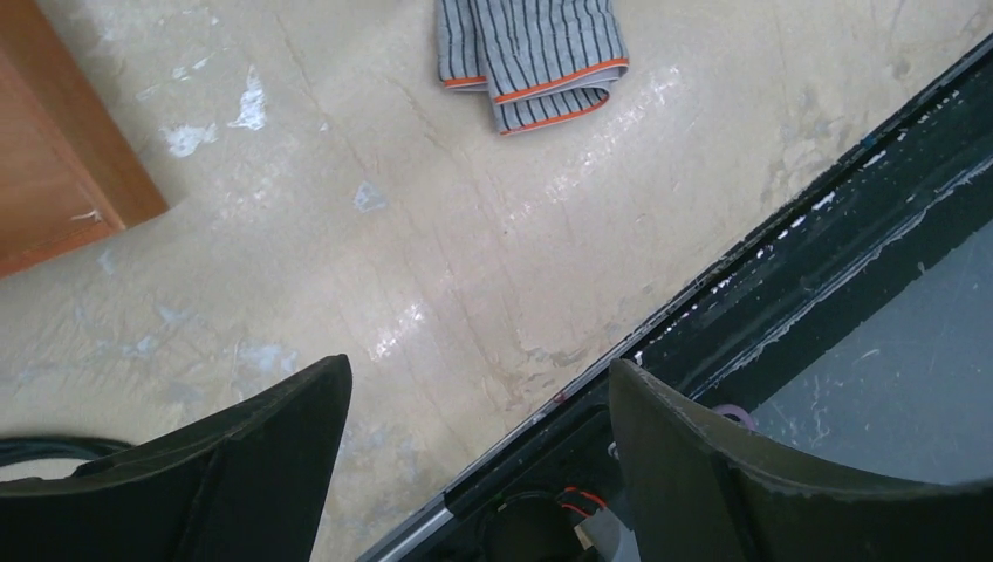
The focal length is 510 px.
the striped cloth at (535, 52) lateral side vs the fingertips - right
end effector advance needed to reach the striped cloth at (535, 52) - 16.8 centimeters
